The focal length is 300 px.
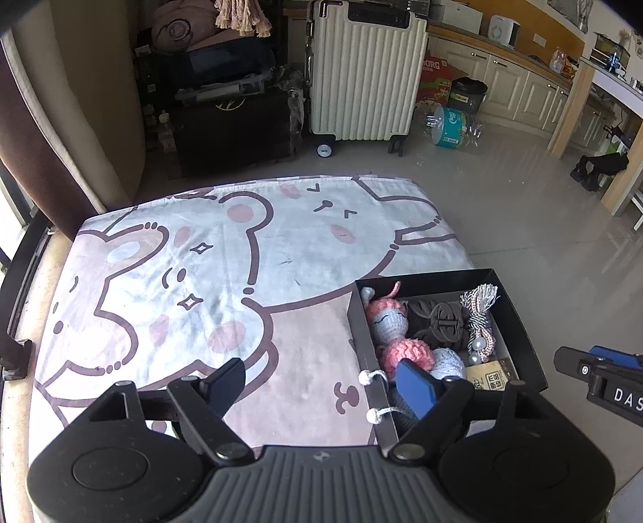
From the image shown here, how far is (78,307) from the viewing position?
0.362m

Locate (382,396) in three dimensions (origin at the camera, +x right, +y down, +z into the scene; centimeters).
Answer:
(5.7, 9.4, 26.0)

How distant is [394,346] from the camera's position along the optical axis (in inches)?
11.47

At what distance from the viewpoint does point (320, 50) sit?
63.7cm

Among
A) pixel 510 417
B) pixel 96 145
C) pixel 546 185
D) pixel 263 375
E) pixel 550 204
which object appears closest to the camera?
pixel 510 417

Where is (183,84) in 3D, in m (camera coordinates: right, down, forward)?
(-0.416, -0.636, 0.680)

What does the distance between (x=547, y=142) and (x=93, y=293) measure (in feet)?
7.904

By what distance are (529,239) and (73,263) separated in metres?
1.177

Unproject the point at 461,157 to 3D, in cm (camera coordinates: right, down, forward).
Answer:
(57.1, -54.7, 102.1)

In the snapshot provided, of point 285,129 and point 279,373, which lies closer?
point 279,373

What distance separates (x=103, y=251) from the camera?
16.82 inches

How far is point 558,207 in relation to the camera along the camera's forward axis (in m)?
0.915

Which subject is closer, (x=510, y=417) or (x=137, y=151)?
(x=510, y=417)

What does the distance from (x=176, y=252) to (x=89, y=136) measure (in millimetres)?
301

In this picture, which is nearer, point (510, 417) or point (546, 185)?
point (510, 417)

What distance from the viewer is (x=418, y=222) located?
492 millimetres

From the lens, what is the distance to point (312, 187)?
521 mm

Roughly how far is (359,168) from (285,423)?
81.8 cm

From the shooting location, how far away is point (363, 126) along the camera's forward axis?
873 millimetres

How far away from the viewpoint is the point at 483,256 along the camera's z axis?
2.302 ft

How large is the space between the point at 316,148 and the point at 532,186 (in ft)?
3.019

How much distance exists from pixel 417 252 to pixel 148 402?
432 mm

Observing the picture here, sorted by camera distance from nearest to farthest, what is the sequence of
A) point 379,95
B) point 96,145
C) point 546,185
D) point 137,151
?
point 96,145, point 137,151, point 379,95, point 546,185
